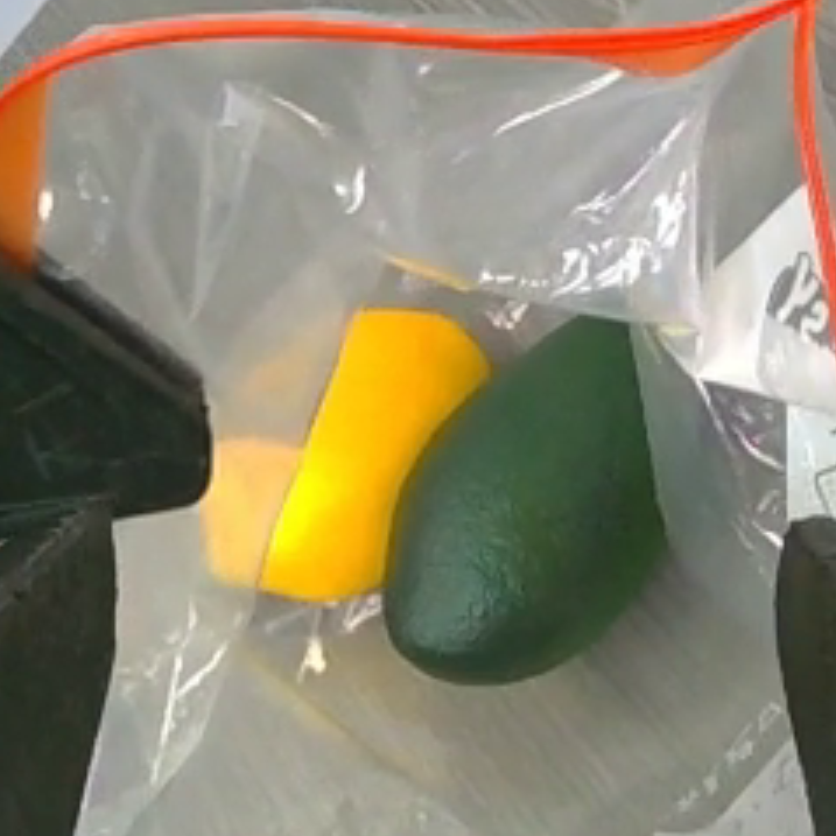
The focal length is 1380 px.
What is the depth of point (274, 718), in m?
0.389
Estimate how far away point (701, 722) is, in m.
0.326
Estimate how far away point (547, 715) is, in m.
0.347
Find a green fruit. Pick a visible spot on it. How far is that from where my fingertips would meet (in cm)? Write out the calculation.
Where the fingertips would meet: at (440, 544), depth ≈ 14.9 cm
Green fruit: at (529, 529), depth ≈ 30.7 cm
Ahead = object depth − fingertip depth = 30.7 − 14.9 = 15.8 cm
Right of the fingertips ≈ 1.8 cm
Down from the fingertips ≈ 1.6 cm
Distance = √(ahead² + right² + down²) = √(15.8² + 1.8² + 1.6²) = 16.0 cm
